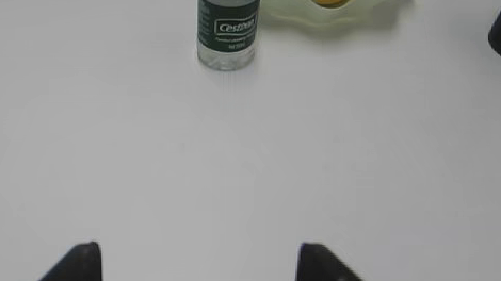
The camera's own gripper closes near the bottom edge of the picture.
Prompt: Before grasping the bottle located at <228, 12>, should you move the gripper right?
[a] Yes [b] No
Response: [a] Yes

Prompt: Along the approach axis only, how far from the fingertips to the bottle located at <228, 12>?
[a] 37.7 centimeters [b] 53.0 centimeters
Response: [a] 37.7 centimeters

